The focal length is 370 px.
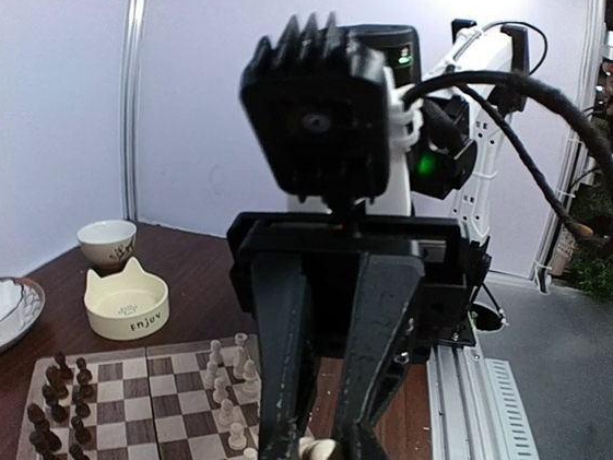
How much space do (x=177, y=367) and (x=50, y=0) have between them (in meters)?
0.705

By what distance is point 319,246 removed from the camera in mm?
134

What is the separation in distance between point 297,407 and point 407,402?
339mm

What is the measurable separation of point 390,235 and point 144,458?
0.288 meters

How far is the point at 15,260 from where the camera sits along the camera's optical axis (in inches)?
21.75

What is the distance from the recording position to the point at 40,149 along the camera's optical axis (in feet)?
1.916

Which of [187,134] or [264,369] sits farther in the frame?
[187,134]

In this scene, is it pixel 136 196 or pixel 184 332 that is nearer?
pixel 184 332

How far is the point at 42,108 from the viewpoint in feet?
1.854

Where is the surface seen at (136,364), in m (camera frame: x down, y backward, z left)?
(0.150, -0.370, 0.195)

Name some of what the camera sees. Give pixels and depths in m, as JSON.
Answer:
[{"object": "pawn", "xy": [333, 458], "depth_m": 0.085}, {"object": "board", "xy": [126, 409], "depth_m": 0.307}, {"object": "cream cat bowl", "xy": [126, 305], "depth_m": 0.502}]

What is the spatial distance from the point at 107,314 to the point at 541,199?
0.845 metres

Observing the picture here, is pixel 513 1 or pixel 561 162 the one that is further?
pixel 561 162

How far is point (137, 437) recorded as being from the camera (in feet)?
0.911

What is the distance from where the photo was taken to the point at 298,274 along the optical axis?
12.7 cm

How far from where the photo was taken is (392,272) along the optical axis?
0.120 m

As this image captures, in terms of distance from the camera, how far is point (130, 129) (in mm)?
838

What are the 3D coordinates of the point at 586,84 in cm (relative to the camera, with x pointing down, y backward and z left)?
(-30.4, -56.0, -56.4)
